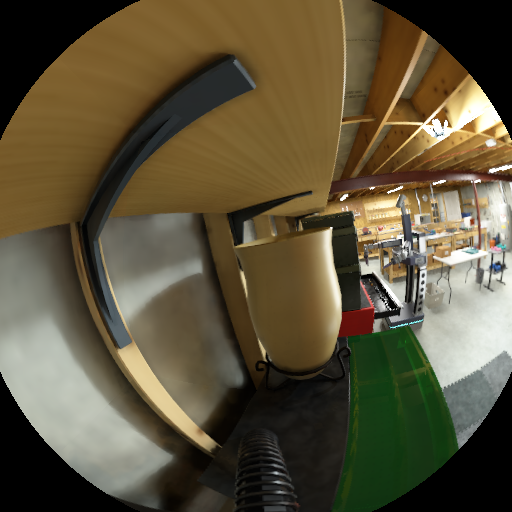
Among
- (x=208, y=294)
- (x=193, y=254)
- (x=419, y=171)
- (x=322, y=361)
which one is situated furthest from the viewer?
(x=419, y=171)

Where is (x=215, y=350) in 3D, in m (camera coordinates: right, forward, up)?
(-0.131, 0.477, -0.305)

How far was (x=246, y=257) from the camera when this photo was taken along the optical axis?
329mm

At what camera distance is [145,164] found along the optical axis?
0.338ft

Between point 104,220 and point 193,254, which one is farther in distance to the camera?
point 193,254

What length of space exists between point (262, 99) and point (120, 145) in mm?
92

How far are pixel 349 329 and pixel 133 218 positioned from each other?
1381 millimetres

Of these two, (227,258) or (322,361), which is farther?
(227,258)

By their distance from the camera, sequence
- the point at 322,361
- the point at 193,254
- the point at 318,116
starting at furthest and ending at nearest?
1. the point at 193,254
2. the point at 322,361
3. the point at 318,116

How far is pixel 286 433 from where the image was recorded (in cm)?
24.8

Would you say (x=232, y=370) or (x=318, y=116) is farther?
(x=232, y=370)

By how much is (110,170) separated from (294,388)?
61.1 cm

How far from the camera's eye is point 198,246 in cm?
49.8

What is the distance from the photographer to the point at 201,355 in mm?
419

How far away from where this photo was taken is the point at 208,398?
1.261 ft

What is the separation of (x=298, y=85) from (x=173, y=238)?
16.99 inches

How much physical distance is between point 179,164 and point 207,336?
0.475m

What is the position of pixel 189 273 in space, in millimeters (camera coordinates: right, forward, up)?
(-186, 448, -49)

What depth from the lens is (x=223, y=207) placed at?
15.27 inches

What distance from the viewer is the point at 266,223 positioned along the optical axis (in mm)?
853

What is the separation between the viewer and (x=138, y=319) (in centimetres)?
28.1

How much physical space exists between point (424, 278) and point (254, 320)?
7.507 feet

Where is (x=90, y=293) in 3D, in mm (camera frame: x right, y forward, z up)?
(-217, 142, -49)
